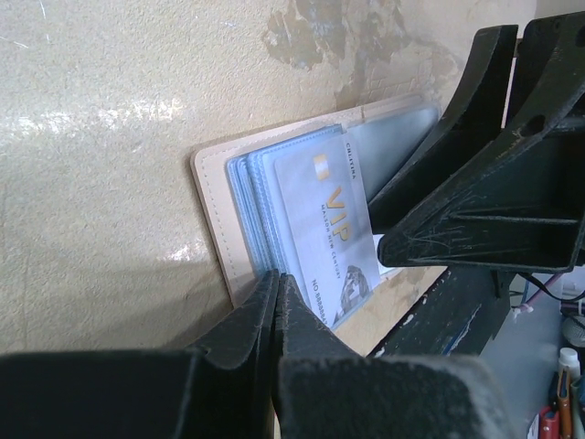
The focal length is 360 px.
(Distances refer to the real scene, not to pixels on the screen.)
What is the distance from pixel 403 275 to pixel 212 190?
0.163m

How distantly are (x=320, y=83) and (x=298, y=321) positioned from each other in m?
0.128

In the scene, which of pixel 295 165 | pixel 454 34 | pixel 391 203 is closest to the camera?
pixel 295 165

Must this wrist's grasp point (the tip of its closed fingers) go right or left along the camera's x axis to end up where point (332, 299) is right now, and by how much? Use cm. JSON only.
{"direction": "right", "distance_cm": 2.4}

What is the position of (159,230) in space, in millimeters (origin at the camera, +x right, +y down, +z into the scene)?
(-48, 3, 124)

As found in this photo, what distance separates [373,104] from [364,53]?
0.098 feet

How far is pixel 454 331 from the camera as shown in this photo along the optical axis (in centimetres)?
31.0

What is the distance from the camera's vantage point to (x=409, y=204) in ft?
0.630

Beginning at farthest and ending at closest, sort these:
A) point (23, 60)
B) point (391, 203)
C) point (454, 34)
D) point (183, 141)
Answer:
point (454, 34) → point (391, 203) → point (183, 141) → point (23, 60)

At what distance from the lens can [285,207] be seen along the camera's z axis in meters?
0.146

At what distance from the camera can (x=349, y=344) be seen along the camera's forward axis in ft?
0.682

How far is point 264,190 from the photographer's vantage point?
5.48 inches

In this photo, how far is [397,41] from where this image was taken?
22.6 centimetres

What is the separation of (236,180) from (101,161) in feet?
0.154

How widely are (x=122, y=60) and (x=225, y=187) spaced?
0.054 m

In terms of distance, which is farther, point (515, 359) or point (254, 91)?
point (515, 359)

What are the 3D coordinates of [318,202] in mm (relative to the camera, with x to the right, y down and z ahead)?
(9, -9, 160)

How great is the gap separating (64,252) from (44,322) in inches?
0.80

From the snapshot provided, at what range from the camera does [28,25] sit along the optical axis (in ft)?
0.313

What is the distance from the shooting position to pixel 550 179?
0.147m

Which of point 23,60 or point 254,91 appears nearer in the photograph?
point 23,60

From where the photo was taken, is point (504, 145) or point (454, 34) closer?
point (504, 145)

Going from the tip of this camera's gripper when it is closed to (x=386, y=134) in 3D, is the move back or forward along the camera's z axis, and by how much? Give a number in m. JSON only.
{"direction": "forward", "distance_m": 0.052}

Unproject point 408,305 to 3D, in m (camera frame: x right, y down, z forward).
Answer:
(0.079, 0.060, 0.257)

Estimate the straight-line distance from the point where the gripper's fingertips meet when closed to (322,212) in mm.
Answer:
37

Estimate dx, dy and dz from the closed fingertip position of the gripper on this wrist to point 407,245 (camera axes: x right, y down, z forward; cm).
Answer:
(5.6, -1.4, 0.9)

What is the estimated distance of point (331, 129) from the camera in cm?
16.4
